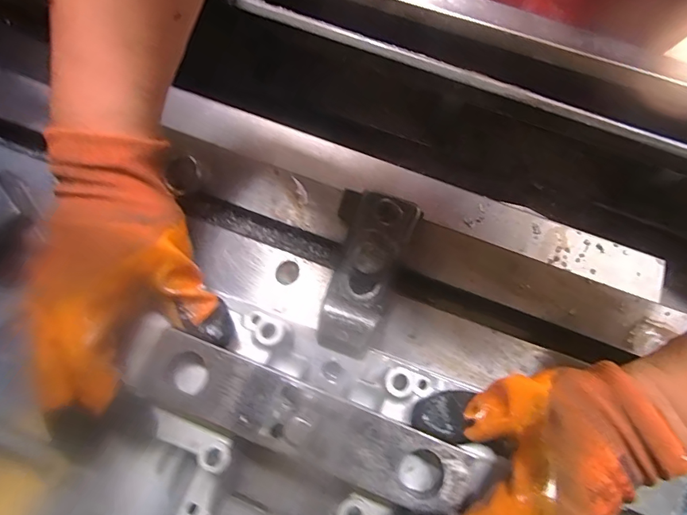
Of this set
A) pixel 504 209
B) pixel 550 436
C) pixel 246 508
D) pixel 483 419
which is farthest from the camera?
pixel 504 209

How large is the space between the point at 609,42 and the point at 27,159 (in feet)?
1.896

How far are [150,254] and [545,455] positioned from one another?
0.796ft

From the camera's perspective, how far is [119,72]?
0.836 feet

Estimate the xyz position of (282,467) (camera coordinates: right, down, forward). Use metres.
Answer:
(-0.039, 0.139, 0.304)

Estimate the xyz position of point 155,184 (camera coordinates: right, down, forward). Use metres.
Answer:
(-0.112, -0.044, 0.276)

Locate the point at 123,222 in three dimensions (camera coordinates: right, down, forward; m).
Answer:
(-0.124, -0.020, 0.263)

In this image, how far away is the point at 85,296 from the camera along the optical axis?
0.256 m

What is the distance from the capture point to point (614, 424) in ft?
0.730

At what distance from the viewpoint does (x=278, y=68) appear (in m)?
0.694

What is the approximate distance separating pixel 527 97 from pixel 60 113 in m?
0.451

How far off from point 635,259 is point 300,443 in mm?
382

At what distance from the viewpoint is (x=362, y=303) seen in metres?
0.334

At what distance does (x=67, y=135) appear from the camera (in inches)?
9.99

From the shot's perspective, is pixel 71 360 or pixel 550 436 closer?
pixel 550 436

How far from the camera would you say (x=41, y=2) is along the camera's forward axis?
1.815ft

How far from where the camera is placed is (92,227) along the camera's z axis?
258 mm

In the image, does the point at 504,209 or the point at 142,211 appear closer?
the point at 142,211

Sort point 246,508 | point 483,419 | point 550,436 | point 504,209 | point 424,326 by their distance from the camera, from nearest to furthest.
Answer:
point 550,436 < point 483,419 < point 246,508 < point 424,326 < point 504,209

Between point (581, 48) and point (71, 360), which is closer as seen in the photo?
point (71, 360)

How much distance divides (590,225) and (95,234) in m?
0.672

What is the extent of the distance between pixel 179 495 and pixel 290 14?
51.1 centimetres

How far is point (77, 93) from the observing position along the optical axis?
25.0 cm
